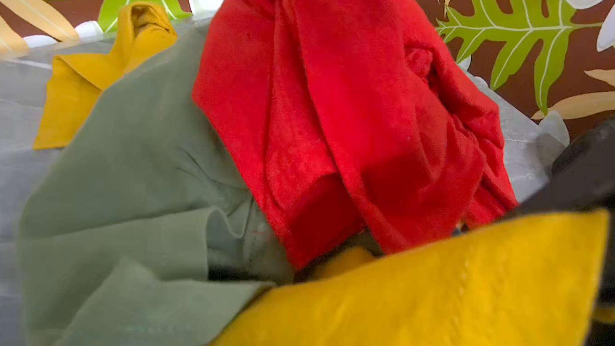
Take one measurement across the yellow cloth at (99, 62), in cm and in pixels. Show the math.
Real size ≈ 13.5 cm
Edges: (41, 119), (159, 6)
Size in the image = √((159 - 41)² + (119 - 6)²) = 163 px
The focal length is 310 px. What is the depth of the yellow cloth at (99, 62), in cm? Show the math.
Depth = focal length × real size / size in the image = 310 × 13.5 / 163 = 25.7 cm
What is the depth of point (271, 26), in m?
0.154
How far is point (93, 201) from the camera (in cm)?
13.0
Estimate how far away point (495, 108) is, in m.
0.285
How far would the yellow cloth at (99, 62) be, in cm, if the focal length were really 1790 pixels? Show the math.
Depth = focal length × real size / size in the image = 1790 × 13.5 / 163 = 148.3 cm
